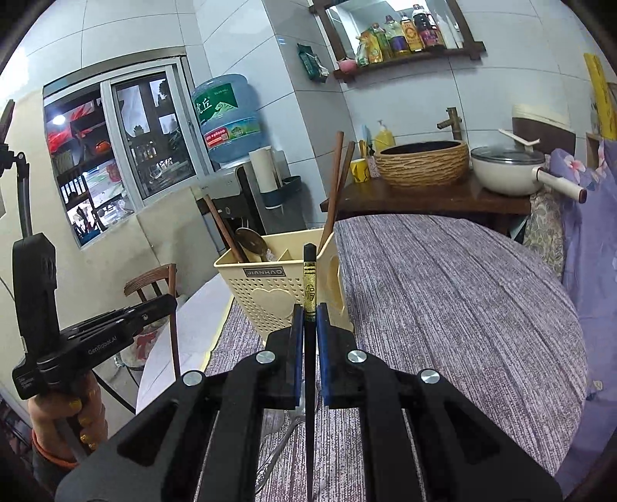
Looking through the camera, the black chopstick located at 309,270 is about 0.13 m away.
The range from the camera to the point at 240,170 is 0.82 m.
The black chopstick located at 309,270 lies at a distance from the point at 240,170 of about 0.80 m.
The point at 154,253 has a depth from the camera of 0.88 m.
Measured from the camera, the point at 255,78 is 0.84 m away.
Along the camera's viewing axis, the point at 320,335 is 0.09 m out.
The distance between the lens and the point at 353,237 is 0.58 m.
